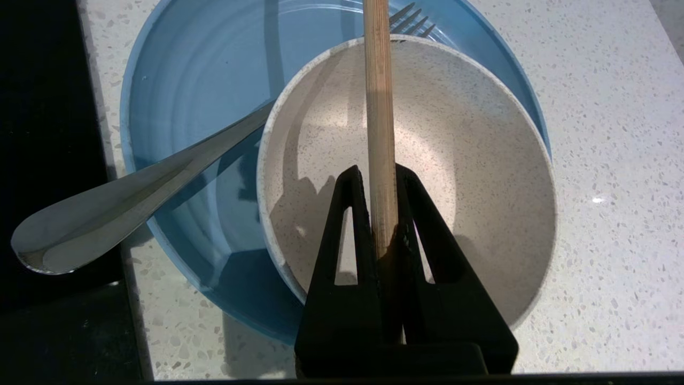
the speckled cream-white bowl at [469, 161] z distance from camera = 174 mm.
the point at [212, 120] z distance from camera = 160 mm.
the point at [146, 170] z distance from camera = 128 mm.
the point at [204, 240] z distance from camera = 144 mm.
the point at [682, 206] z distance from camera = 247 mm.
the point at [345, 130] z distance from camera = 174 mm.
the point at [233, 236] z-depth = 152 mm.
